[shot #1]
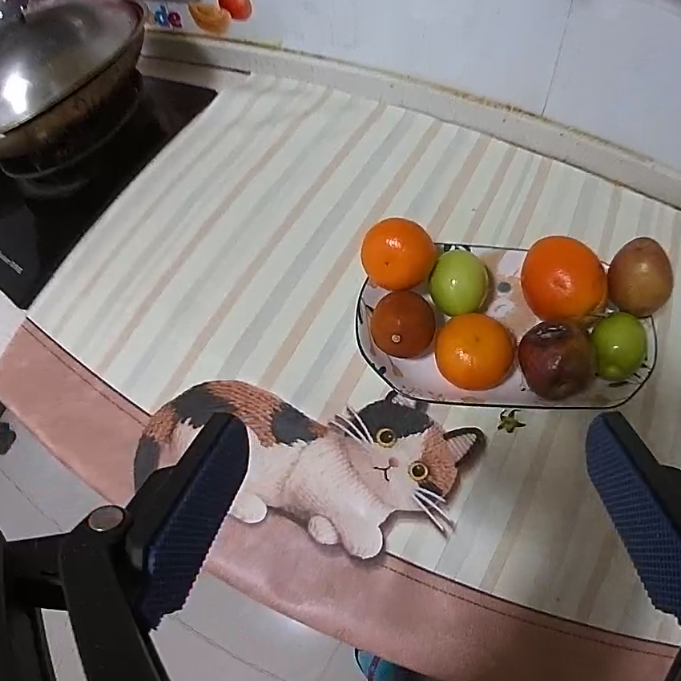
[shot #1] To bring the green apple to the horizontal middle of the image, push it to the left.
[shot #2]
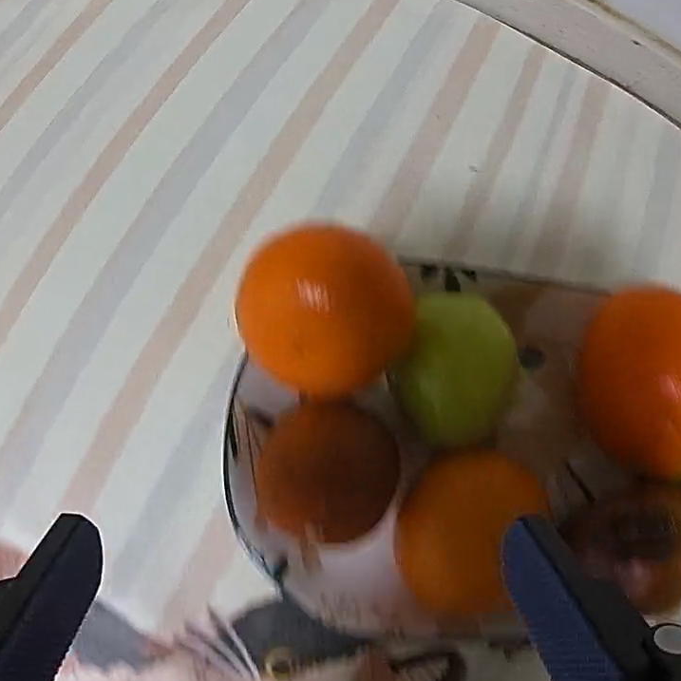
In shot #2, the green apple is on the right.
